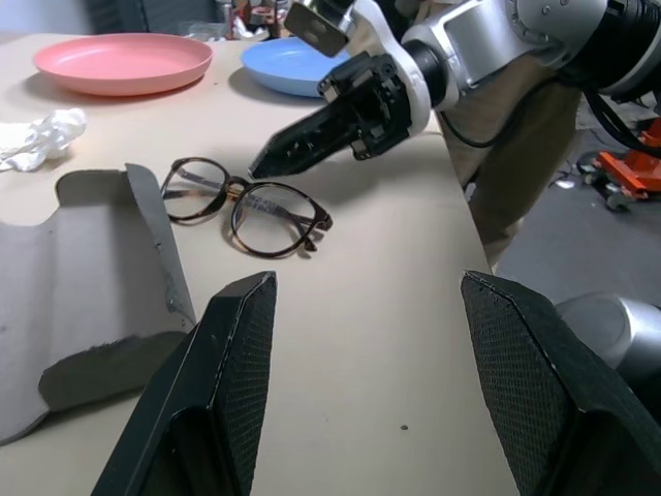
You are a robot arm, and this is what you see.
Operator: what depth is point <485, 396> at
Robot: About 3.6 in.
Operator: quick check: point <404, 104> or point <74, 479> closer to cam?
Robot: Point <74, 479>.
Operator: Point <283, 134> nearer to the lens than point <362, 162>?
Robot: Yes.
